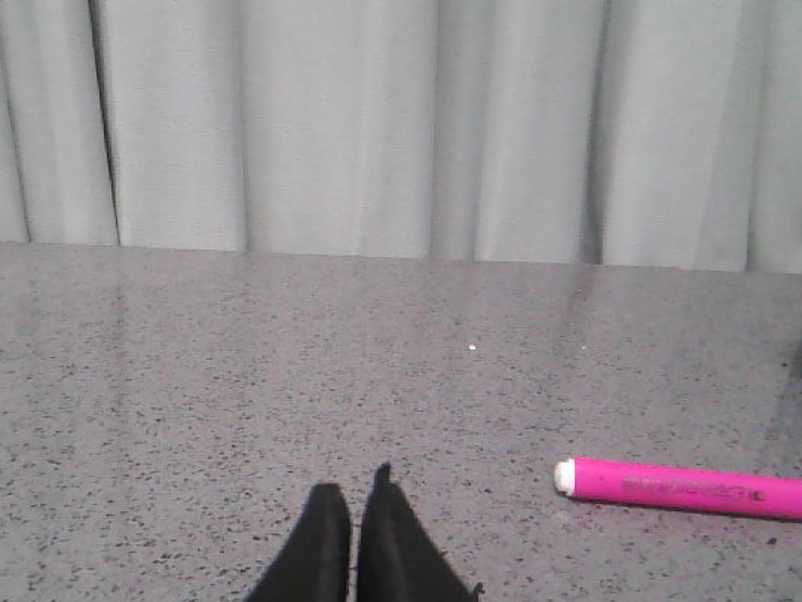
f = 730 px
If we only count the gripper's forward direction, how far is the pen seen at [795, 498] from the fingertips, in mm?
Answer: 149 mm
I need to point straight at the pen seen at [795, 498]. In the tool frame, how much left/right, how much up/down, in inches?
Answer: 6.9 in to the right and 3.7 in down
